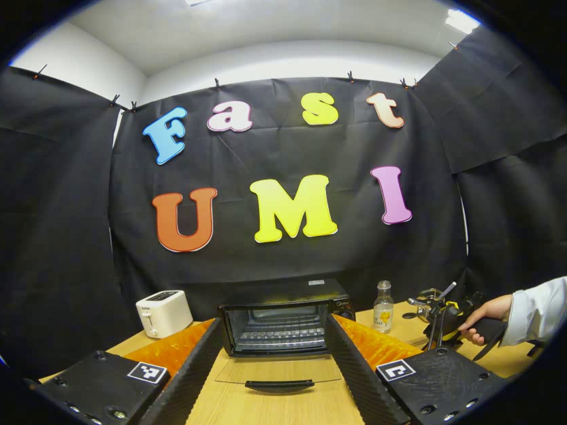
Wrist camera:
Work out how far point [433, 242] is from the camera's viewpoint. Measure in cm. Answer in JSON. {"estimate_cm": 78.6}
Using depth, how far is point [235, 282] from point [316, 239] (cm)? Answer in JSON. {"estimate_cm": 36.1}
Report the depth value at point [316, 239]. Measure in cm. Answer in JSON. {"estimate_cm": 81.2}
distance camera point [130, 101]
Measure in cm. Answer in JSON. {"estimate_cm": 98.3}
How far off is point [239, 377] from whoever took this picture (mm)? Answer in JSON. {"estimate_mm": 350}
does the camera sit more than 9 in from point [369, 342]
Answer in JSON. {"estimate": false}
